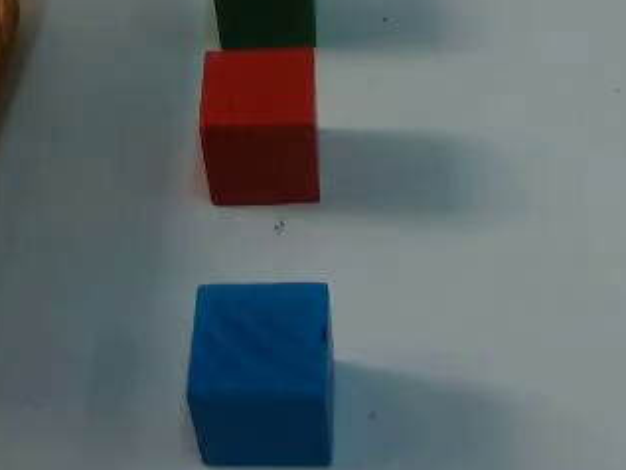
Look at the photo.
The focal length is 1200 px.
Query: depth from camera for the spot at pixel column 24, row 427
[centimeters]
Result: 46.9 centimeters.
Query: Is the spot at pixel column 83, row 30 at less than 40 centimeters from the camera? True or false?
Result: False.
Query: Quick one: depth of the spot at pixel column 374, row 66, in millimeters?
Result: 605 millimeters.
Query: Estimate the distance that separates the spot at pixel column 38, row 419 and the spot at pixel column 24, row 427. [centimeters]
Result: 0.6 centimeters.
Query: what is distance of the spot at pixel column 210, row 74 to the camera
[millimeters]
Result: 525 millimeters.
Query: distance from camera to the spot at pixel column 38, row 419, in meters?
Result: 0.470 meters.
